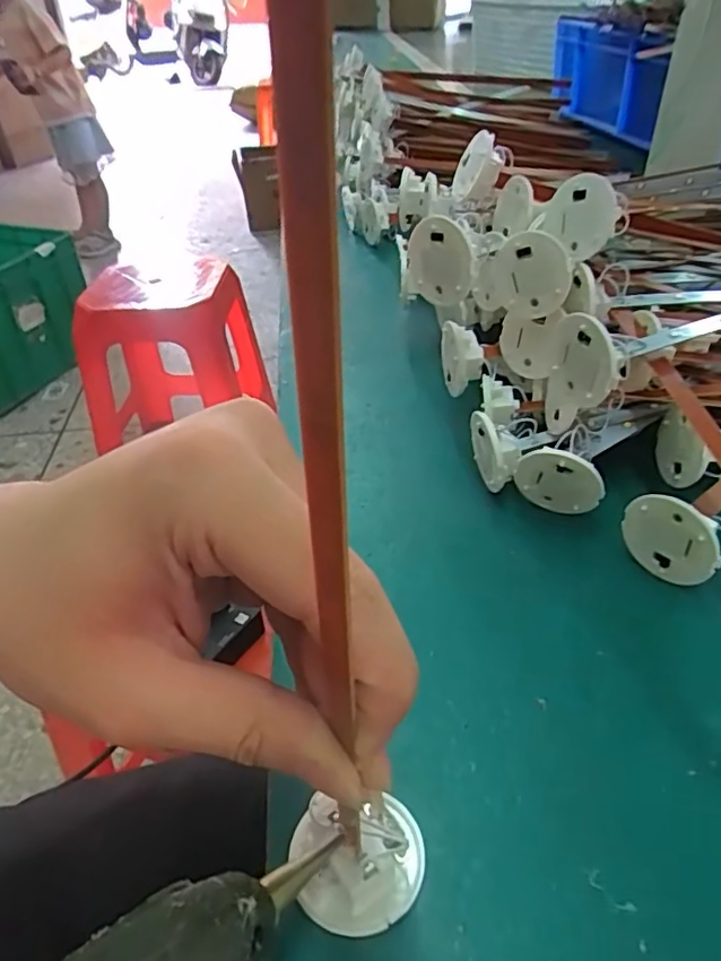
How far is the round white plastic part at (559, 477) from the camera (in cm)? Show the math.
Opposite edges: (513, 482), (604, 482)
Real size ≈ 4.0 cm
Size in pixels = 604 - 513 = 91 px
Focal length ≈ 640 px
Distance = focal length × real size / size in pixels = 640 × 4.0 / 91 = 28.1 cm
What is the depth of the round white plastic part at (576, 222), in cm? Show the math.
Opposite edges: (609, 181), (557, 239)
Real size ≈ 3.7 cm
Size in pixels = √((609 - 557)² + (239 - 181)²) = 78 px
Distance = focal length × real size / size in pixels = 640 × 3.7 / 78 = 30.4 cm
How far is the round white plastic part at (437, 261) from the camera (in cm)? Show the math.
Opposite edges: (440, 215), (440, 307)
Real size ≈ 4.2 cm
Size in pixels = 307 - 215 = 92 px
Distance = focal length × real size / size in pixels = 640 × 4.2 / 92 = 29.2 cm
